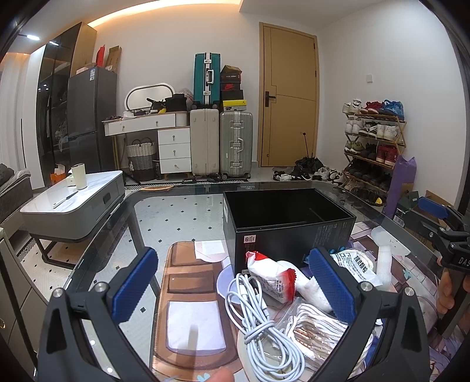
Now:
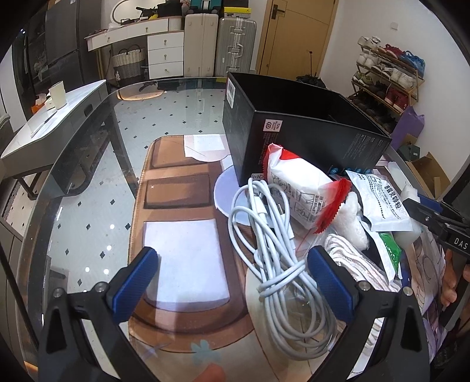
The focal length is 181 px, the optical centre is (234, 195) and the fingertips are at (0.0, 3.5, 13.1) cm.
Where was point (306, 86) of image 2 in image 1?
[284, 192]
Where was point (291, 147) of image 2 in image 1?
[267, 249]
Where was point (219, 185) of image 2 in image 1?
[221, 278]
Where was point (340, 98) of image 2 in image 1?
[316, 192]
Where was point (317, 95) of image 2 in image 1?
[295, 196]
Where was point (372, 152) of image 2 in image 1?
[339, 234]
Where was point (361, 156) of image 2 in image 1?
[329, 241]
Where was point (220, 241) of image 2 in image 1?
[220, 314]
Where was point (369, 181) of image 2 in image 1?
[337, 258]
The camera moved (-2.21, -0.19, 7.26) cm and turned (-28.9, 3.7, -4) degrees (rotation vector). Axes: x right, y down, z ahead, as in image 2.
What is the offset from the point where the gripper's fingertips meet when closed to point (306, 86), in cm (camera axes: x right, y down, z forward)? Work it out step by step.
In image 1: (284, 192)
Lens distortion: too large to triangulate
Estimated depth ≈ 19.9 cm
Right of the camera ≈ 9.8 cm
Down from the camera ≈ -14.7 cm
From the fingertips = (right, down, depth) − fingertips = (9.8, -14.7, 19.9) − (0.0, 3.5, 13.1) = (9.8, -18.2, 6.8) cm
Would closing now pinch that exact spot? no
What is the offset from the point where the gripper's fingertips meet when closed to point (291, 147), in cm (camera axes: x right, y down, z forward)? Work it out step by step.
In image 1: (267, 249)
Lens distortion: small
With the camera's turn undone = (267, 249) rotated by (28.9, -3.7, 4) degrees = (254, 157)
Shift in x = 254 − 291 = -37 px
Pixels from centre = 254 − 234 = 20 px
Depth = (focal length × move right − pixels from centre × move ahead) / shift = (181 × (-2.21) − 20 × 7.26) / (-37) = (-400.01 − 145.2) / (-37) = -545.21 / (-37) = 14.7 cm
Right of the camera ≈ 5.0 cm
Down from the camera ≈ -4.1 cm
From the fingertips = (right, down, depth) − fingertips = (5.0, -4.1, 14.7) − (0.0, 3.5, 13.1) = (5.0, -7.6, 1.6) cm
Would closing now pinch that exact spot? no
